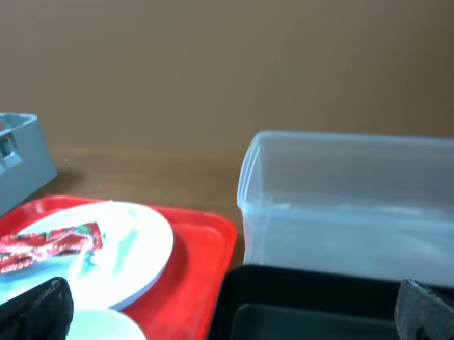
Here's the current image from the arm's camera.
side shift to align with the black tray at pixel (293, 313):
5.3 cm right
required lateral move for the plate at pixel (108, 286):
Left
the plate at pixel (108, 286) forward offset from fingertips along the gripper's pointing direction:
18.3 cm
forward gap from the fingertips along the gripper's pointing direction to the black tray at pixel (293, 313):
15.3 cm
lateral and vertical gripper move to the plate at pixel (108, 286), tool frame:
12.6 cm left / 17.2 cm down
